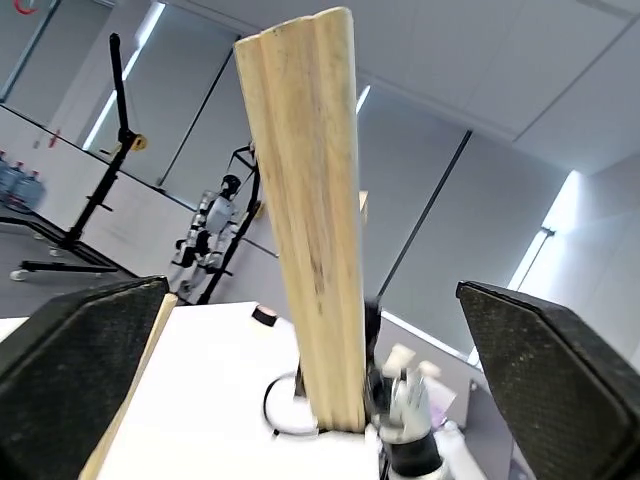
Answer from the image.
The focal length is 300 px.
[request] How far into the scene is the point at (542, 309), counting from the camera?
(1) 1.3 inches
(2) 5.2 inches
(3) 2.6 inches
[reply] 3
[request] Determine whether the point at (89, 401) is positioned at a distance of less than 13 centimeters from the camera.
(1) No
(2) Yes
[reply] 2
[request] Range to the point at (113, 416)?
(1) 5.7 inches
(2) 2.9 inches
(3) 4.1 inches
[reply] 2
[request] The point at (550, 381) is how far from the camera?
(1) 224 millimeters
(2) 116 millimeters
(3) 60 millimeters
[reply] 3
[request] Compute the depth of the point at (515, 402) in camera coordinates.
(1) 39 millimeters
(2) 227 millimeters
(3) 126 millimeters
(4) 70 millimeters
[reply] 4
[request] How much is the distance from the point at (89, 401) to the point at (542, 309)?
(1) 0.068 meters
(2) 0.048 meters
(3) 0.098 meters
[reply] 3
